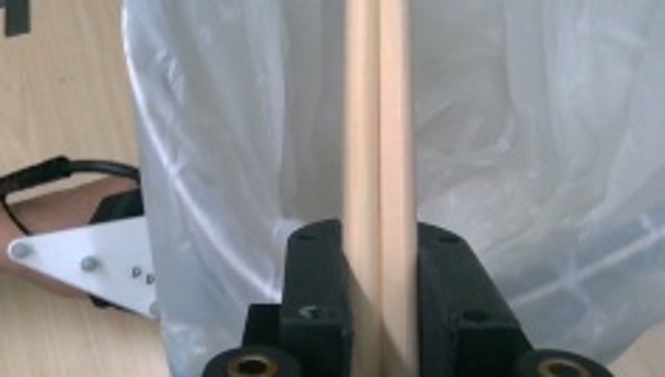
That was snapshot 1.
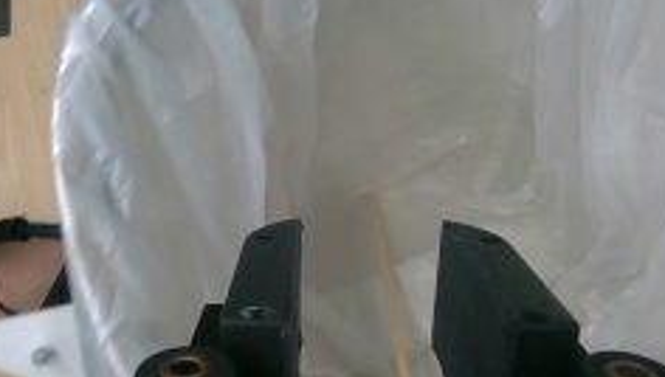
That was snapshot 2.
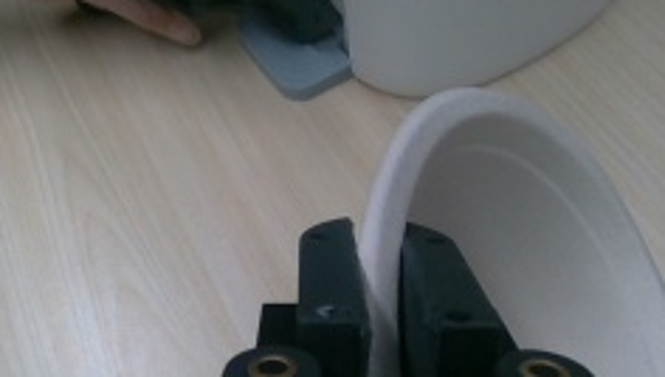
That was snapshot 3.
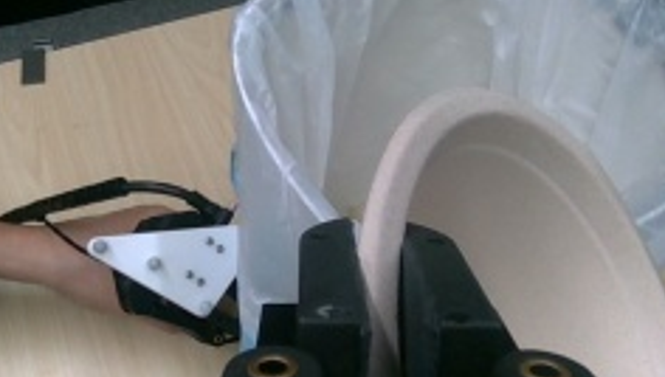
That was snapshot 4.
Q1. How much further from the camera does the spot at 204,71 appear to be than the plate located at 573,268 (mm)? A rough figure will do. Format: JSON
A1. {"value_mm": 394}

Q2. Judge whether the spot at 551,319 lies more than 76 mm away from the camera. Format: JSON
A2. {"value": true}

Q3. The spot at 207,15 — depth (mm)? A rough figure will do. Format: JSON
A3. {"value_mm": 627}

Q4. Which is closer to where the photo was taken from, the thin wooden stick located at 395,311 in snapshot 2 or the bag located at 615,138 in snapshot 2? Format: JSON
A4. {"value": "bag"}

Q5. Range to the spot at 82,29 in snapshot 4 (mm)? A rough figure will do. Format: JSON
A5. {"value_mm": 1487}

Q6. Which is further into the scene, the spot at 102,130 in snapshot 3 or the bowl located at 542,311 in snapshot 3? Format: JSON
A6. {"value": "spot at 102,130 in snapshot 3"}

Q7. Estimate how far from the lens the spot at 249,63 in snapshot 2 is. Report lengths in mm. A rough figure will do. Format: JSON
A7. {"value_mm": 190}

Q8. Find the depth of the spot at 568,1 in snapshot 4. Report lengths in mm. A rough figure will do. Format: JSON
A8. {"value_mm": 329}

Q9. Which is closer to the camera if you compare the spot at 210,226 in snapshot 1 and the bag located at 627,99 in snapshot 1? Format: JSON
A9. {"value": "spot at 210,226 in snapshot 1"}

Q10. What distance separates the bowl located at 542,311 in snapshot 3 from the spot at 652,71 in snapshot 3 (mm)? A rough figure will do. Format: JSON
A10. {"value_mm": 189}

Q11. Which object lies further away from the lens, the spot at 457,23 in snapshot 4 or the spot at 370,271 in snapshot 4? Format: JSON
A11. {"value": "spot at 457,23 in snapshot 4"}

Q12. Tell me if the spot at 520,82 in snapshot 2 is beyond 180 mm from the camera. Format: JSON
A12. {"value": true}

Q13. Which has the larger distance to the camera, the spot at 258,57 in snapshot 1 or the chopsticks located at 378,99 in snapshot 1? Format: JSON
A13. {"value": "spot at 258,57 in snapshot 1"}

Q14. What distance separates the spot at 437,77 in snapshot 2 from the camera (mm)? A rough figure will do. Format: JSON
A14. {"value_mm": 303}

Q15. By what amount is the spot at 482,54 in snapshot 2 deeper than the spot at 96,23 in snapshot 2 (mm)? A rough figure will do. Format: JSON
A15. {"value_mm": 123}

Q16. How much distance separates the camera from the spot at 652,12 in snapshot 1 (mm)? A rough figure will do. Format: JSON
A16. {"value_mm": 237}

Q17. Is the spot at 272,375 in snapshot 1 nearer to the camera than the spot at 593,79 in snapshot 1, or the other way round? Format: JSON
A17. {"value": "spot at 272,375 in snapshot 1"}

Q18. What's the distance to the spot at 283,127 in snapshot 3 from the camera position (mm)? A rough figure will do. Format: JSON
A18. {"value_mm": 310}

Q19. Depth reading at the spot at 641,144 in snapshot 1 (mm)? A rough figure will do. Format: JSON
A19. {"value_mm": 264}

